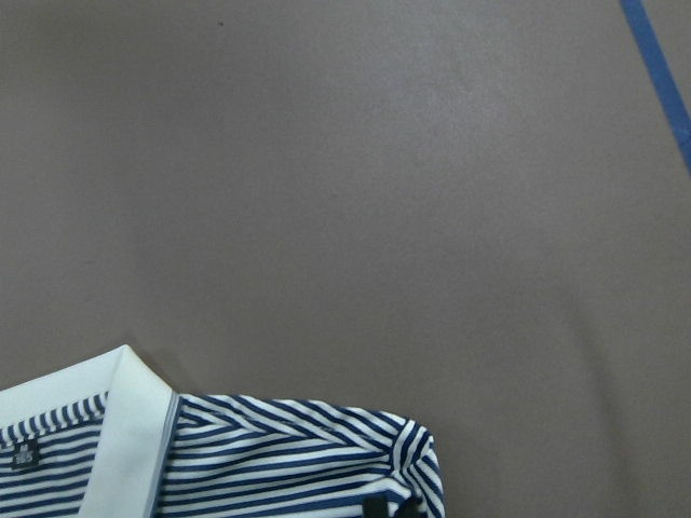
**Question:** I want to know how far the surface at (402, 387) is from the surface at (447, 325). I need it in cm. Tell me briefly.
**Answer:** Straight line: 3.8cm.

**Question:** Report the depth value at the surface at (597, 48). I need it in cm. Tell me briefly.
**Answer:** I'd say 26.0cm.

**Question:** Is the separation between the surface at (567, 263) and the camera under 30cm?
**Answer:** Yes

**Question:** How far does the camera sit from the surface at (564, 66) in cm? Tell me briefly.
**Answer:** Depth: 26.1cm.

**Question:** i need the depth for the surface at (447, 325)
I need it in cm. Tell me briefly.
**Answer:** 24.9cm.

